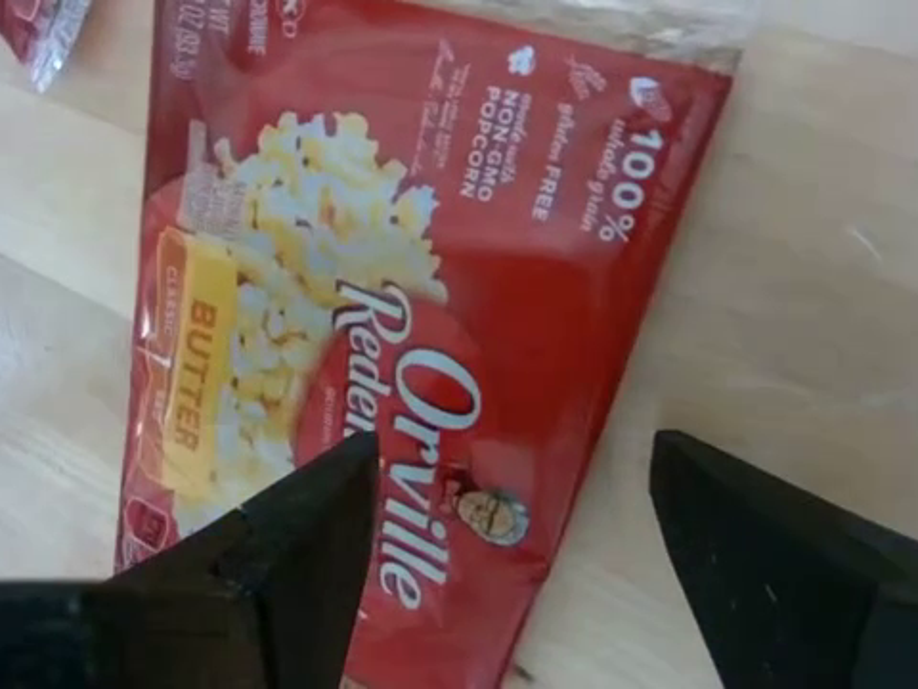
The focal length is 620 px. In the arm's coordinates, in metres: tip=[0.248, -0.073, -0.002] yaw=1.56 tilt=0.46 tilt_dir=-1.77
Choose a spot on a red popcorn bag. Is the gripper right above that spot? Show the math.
Red popcorn bag: at (44, 44)
Going straight down, the gripper lands at: (513, 455)
Error right in the image ≈ -0.119 m
Error up in the image ≈ 0.077 m
Image right, in the arm's axes = (cos(yaw), sin(yaw)) = (cos(1.56), sin(1.56)) = (0.011, 1.000)
Image up, in the arm's axes = (-sin(yaw), cos(yaw)) = (-1.000, 0.011)
Move = error right * image right + error up * image up = -0.119 * (0.011, 1.000) + 0.077 * (-1.000, 0.011) = (-0.078, -0.118) m
New position = tip + move = (0.248, -0.073) + (-0.078, -0.118) = (0.170, -0.191) m
Distance to move = sqrt((-0.078)^2 + (-0.118)^2) = 0.141 m
Lined up (within 0.02 m)? 0.141 >= 0.02, so no
